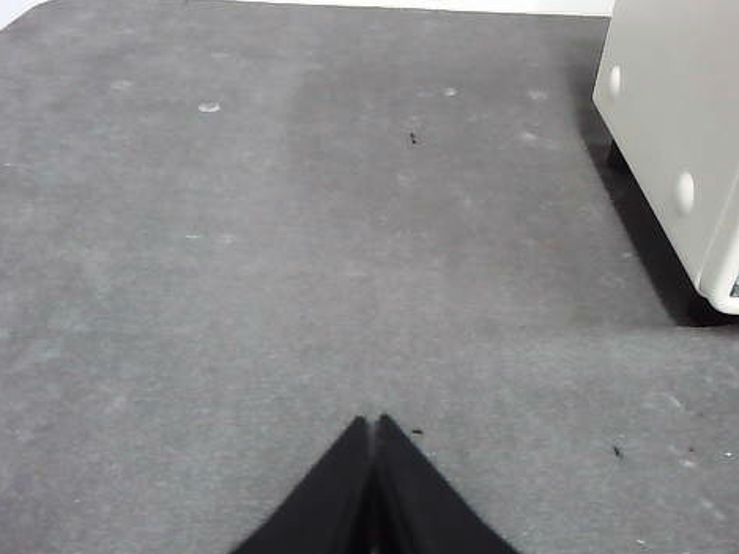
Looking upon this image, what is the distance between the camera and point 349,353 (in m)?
0.301

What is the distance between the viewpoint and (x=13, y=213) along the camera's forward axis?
0.376 m

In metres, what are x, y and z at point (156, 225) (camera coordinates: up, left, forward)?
(0.027, 0.110, 0.372)

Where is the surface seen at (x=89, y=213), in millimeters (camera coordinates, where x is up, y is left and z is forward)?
(34, 148, 379)

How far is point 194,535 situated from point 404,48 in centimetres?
46.3

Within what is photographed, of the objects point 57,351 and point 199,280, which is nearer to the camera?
point 57,351

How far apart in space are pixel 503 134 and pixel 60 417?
0.324m

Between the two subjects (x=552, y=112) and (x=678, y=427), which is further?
(x=552, y=112)

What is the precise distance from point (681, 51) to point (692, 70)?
17mm

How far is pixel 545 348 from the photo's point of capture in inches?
12.11

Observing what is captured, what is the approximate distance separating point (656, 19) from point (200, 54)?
35.6cm

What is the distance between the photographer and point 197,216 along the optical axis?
0.380 m

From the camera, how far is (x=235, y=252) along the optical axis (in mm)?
355

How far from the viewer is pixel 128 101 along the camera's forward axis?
1.617 ft

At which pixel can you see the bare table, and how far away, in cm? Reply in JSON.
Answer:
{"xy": [251, 246], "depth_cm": 36.0}

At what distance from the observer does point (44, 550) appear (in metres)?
0.226

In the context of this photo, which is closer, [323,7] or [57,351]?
[57,351]

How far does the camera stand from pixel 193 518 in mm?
237
